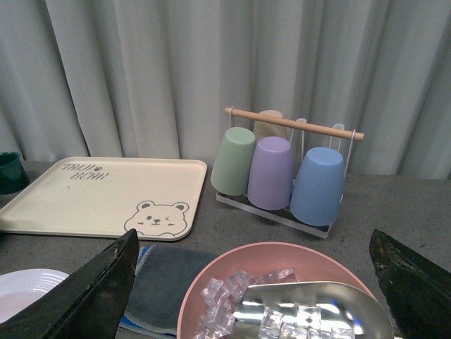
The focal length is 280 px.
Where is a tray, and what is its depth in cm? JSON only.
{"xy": [87, 197], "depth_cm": 59.3}
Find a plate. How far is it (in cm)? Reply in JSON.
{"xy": [24, 286], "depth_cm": 38.5}
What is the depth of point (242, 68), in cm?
57.5
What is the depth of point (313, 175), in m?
0.404
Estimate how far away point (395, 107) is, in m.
0.608
